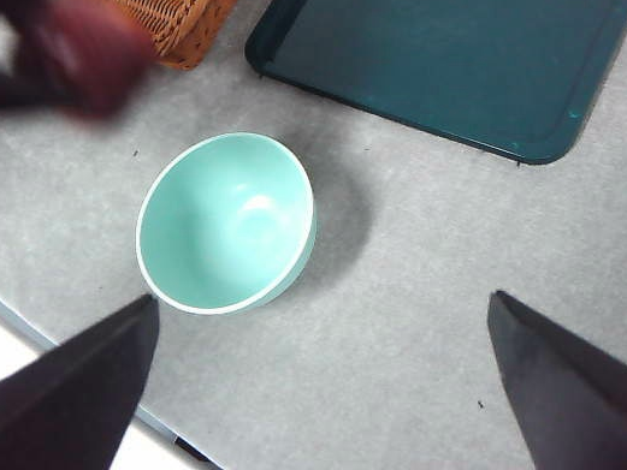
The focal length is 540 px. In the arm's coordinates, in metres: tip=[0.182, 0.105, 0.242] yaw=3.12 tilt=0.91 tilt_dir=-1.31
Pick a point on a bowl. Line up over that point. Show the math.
Bowl: pixel (229, 224)
Where the gripper would land: (450, 409)
Gap right in the picture ≈ -0.143 m
Gap up in the picture ≈ 0.125 m
Picture right, in the arm's axes = (cos(yaw), sin(yaw)) = (cos(3.12), sin(3.12)) = (-1.000, 0.022)
Picture up, in the arm's axes = (-sin(yaw), cos(yaw)) = (-0.022, -1.000)
Move = gap right × picture right + gap up × picture up = -0.143 × (-1.000, 0.022) + 0.125 × (-0.022, -1.000) = (0.140, -0.128) m
New position = tip + move = (0.182, 0.105) + (0.140, -0.128) = (0.322, -0.023) m
Distance to move = √(0.140² + (-0.128)²) = 0.190 m
Lined up already (within 0.02 m)? 0.190 ≥ 0.02, so no
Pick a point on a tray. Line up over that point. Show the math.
Tray: pixel (445, 37)
Where the gripper would land: (450, 409)
Gap right in the picture ≈ 0.025 m
Gap up in the picture ≈ 0.255 m
Picture right, in the arm's axes = (cos(yaw), sin(yaw)) = (cos(3.12), sin(3.12)) = (-1.000, 0.022)
Picture up, in the arm's axes = (-sin(yaw), cos(yaw)) = (-0.022, -1.000)
Move = gap right × picture right + gap up × picture up = 0.025 × (-1.000, 0.022) + 0.255 × (-0.022, -1.000) = (-0.031, -0.254) m
New position = tip + move = (0.182, 0.105) + (-0.031, -0.254) = (0.151, -0.149) m
Distance to move = √((-0.031)² + (-0.254)²) = 0.256 m
Lined up already (within 0.02 m)? 0.256 ≥ 0.02, so no
